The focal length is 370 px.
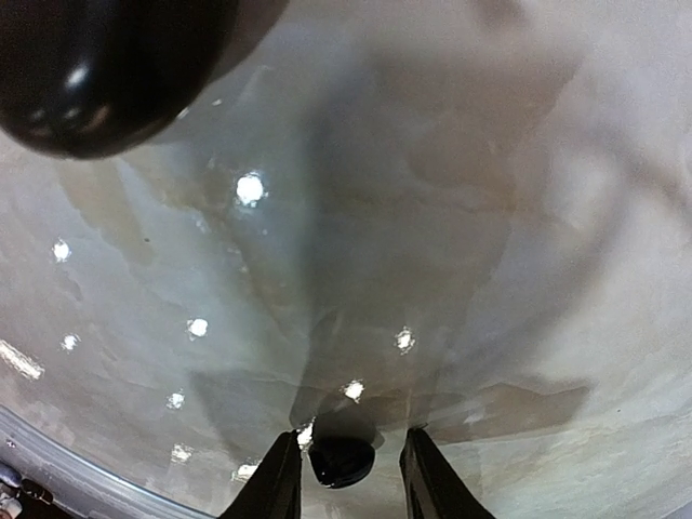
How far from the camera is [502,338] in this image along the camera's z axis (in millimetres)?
69

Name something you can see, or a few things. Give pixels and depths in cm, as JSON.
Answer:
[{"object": "loose black earbud", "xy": [340, 458], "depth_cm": 9.1}]

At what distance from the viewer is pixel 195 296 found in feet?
0.23

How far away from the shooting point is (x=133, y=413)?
0.348 feet

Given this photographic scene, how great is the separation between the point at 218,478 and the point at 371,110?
15.1 cm

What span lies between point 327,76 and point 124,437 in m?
0.15

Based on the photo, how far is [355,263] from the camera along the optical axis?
0.202 ft

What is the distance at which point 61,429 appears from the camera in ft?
0.46

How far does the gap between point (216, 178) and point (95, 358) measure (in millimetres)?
77

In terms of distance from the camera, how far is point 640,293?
0.196 feet

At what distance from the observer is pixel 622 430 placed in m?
0.09

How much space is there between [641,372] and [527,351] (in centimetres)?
4.2

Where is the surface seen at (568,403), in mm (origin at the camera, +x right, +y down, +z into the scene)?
(59, 39, 82)

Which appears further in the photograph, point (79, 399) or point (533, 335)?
point (79, 399)

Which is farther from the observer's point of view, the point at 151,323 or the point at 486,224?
the point at 151,323

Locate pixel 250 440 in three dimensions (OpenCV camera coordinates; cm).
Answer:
(-3.1, 5.7, 10.4)

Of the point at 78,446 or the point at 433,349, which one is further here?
the point at 78,446

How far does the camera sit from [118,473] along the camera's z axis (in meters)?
0.16
